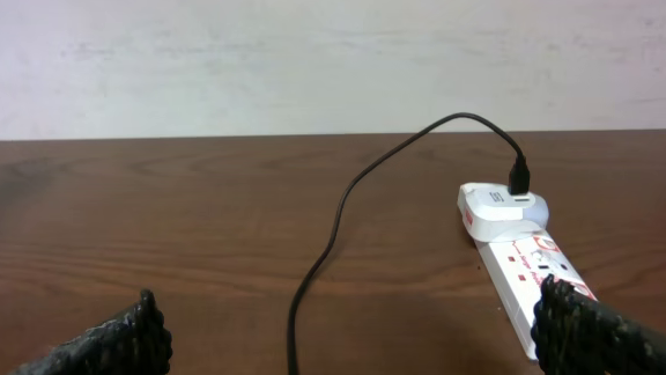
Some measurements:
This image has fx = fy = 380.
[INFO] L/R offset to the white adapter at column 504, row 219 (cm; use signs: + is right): 14
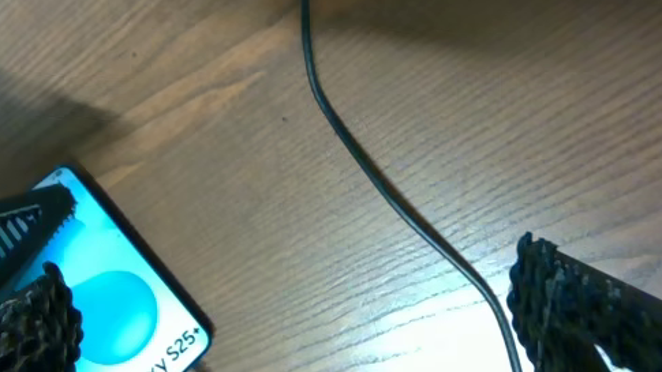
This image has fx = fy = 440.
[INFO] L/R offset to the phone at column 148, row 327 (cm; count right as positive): -8
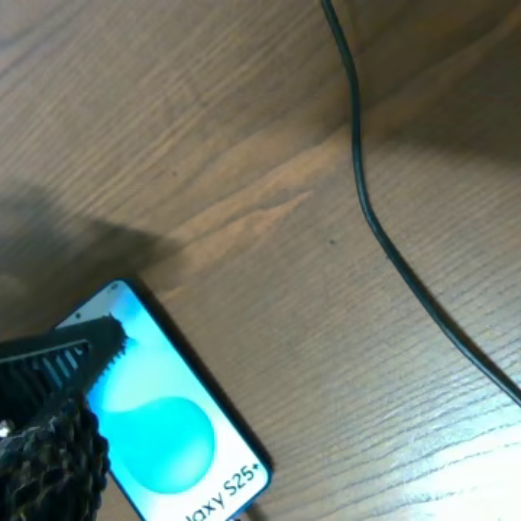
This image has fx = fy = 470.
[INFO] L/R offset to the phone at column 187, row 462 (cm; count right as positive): -8
